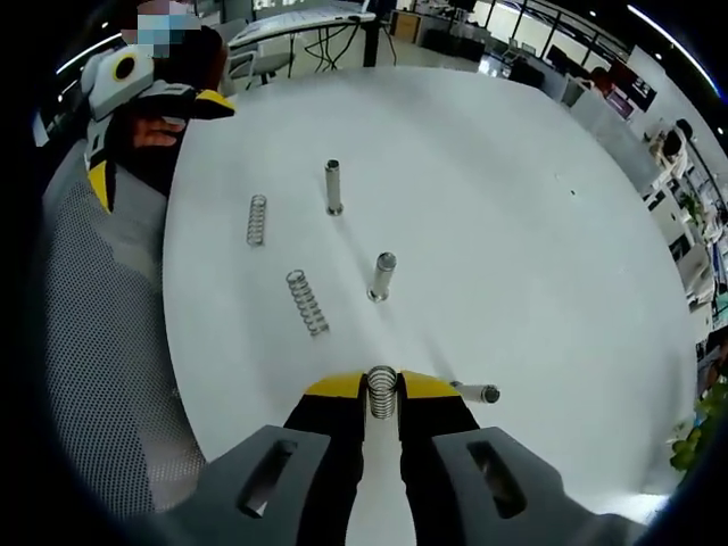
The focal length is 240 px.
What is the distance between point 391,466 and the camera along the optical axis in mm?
133

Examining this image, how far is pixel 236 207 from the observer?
0.219m

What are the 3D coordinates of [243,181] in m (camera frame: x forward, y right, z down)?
(0.236, -0.148, -0.102)

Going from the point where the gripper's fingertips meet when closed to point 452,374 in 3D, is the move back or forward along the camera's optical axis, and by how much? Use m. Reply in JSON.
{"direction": "forward", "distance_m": 0.042}

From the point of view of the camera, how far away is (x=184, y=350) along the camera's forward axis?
15.3 centimetres

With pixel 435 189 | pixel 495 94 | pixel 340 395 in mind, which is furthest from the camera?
pixel 495 94

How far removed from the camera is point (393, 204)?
233 mm

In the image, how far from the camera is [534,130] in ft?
1.237

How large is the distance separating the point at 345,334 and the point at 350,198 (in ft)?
0.435

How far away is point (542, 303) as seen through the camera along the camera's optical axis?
0.200 m

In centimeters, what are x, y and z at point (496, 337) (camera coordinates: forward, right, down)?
(18.2, 10.6, 5.7)

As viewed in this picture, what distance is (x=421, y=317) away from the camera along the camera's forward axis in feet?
0.609

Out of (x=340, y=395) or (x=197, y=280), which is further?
(x=197, y=280)

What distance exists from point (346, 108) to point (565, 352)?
0.437m

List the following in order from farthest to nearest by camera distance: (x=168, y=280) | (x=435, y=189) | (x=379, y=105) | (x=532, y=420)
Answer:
(x=379, y=105), (x=435, y=189), (x=168, y=280), (x=532, y=420)

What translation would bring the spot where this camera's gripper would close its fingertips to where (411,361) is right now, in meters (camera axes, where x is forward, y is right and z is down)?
(0.045, 0.025, 0.006)

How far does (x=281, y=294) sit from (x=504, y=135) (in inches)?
16.89

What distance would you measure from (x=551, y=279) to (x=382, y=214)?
0.198 metres

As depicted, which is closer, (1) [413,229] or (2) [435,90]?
(1) [413,229]

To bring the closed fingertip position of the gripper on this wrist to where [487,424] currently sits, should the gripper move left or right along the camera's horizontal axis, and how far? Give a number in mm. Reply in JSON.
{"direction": "right", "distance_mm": 88}

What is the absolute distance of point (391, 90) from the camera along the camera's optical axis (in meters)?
0.365

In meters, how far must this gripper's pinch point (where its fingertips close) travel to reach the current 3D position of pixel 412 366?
0.051

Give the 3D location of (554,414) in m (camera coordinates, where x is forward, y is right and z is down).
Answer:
(0.150, 0.174, 0.138)

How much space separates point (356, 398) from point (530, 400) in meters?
0.179

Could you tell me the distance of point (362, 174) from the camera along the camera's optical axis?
24.8 cm

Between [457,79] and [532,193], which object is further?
[457,79]

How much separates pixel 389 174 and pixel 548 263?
0.209 meters
